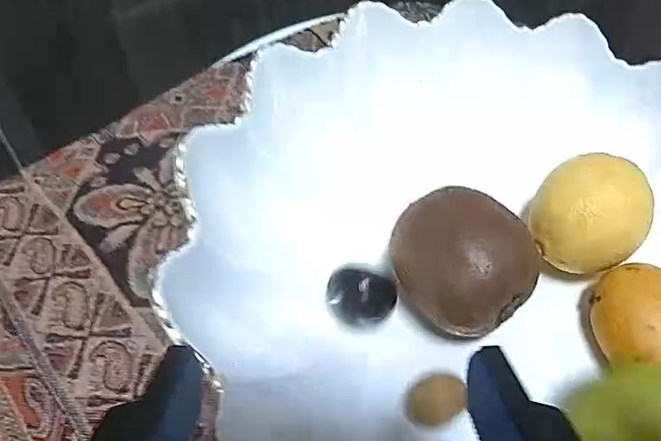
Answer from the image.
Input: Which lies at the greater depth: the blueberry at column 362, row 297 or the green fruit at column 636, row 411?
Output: the blueberry
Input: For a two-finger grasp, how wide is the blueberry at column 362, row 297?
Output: 2.8 centimeters
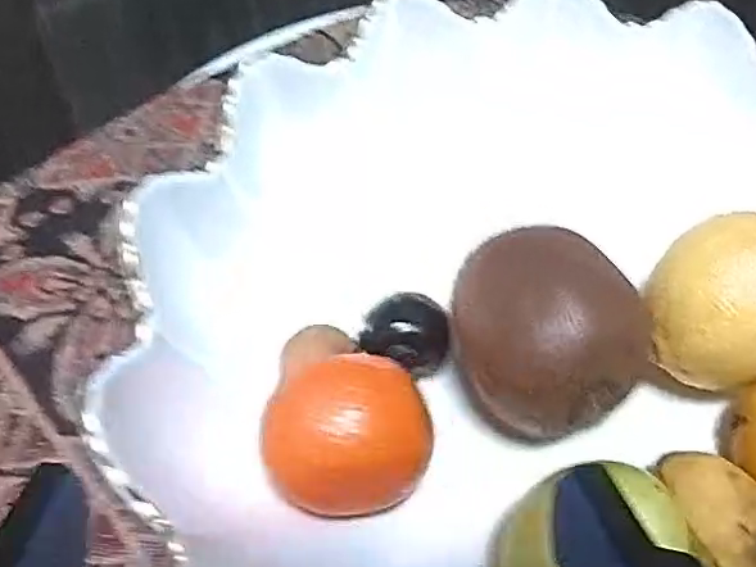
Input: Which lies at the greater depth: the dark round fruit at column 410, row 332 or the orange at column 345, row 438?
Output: the dark round fruit
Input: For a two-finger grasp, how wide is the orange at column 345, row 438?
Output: 4.4 centimeters
